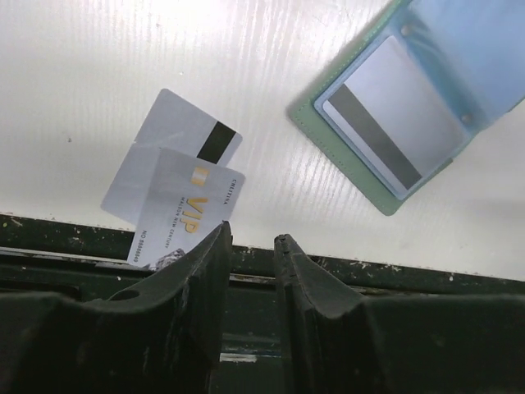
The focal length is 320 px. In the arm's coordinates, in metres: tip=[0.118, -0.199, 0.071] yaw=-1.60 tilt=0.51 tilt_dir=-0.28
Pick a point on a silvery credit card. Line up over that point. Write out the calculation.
Silvery credit card: pixel (194, 192)
Spot straight below the gripper: (241, 194)
Error right in the image: about -0.029 m
Error up in the image: about 0.004 m
Image right, in the arm's axes = (cos(yaw), sin(yaw)) = (cos(-1.60), sin(-1.60)) = (-0.029, -1.000)
Image up, in the arm's axes = (-sin(yaw), cos(yaw)) = (1.000, -0.029)
Move = error right * image right + error up * image up = -0.029 * (-0.029, -1.000) + 0.004 * (1.000, -0.029) = (0.005, 0.029) m
New position = tip + move = (0.118, -0.199) + (0.005, 0.029) = (0.123, -0.170) m
Distance to move = sqrt(0.005^2 + 0.029^2) = 0.029 m
Already lined up (within 0.02 m)? 0.029 >= 0.02, so no
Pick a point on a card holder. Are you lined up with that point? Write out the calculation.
Card holder: pixel (436, 71)
Spot straight below the gripper: (241, 194)
Error right in the image: about 0.116 m
Error up in the image: about 0.073 m
Image right, in the arm's axes = (cos(yaw), sin(yaw)) = (cos(-1.60), sin(-1.60)) = (-0.029, -1.000)
Image up, in the arm's axes = (-sin(yaw), cos(yaw)) = (1.000, -0.029)
Move = error right * image right + error up * image up = 0.116 * (-0.029, -1.000) + 0.073 * (1.000, -0.029) = (0.070, -0.118) m
New position = tip + move = (0.118, -0.199) + (0.070, -0.118) = (0.188, -0.317) m
Distance to move = sqrt(0.070^2 + (-0.118)^2) = 0.137 m
Lined up (within 0.02 m)? 0.137 >= 0.02, so no
